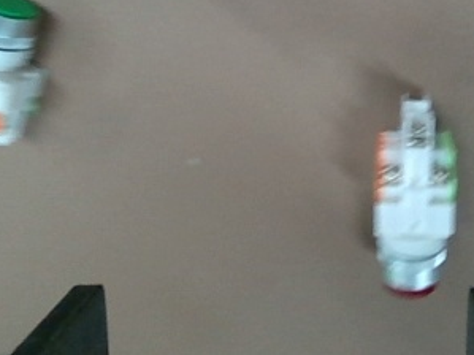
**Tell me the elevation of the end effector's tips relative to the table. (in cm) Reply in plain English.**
I'd estimate 12.0 centimeters.

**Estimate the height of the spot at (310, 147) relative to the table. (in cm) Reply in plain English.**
Its height is 0.0 centimeters.

